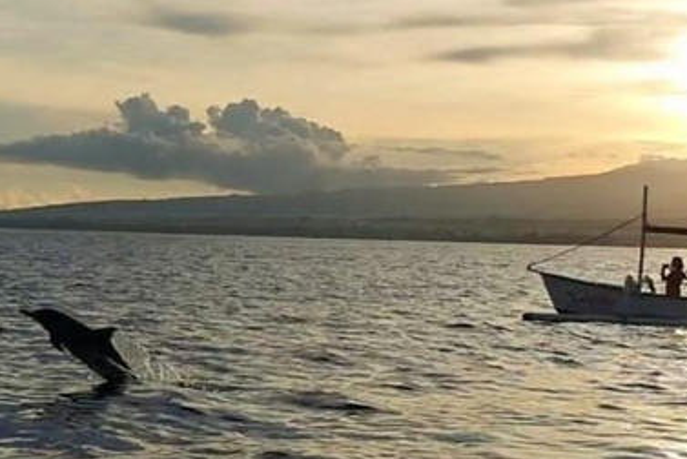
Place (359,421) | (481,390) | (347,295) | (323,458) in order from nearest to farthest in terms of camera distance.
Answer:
1. (323,458)
2. (359,421)
3. (481,390)
4. (347,295)

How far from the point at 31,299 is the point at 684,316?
2850 cm

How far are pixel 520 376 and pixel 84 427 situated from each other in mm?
14056

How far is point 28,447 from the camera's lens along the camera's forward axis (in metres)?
22.2

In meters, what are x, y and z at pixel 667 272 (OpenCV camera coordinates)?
(13.30, 1.77, 59.66)

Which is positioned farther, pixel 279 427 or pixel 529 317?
pixel 529 317

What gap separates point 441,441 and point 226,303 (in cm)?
4472

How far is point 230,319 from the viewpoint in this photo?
55942mm

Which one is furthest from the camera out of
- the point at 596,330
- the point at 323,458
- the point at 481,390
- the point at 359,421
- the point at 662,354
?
the point at 596,330

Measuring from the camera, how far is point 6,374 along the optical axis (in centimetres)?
3254

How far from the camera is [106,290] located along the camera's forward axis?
3136 inches

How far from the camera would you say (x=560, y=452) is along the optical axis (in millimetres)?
22981

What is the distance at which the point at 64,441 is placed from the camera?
75.1 ft

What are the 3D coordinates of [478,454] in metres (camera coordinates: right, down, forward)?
(2.06, 3.45, 22.51)

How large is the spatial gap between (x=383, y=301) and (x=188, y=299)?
10541mm

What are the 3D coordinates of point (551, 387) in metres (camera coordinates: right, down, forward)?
(4.72, 3.60, 33.33)

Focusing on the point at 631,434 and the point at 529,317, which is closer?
the point at 631,434

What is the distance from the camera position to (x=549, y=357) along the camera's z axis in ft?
136

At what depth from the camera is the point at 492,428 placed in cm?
2565

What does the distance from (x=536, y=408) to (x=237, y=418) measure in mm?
6226

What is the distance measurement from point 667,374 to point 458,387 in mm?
7455

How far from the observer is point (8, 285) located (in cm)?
7867

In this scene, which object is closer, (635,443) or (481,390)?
(635,443)
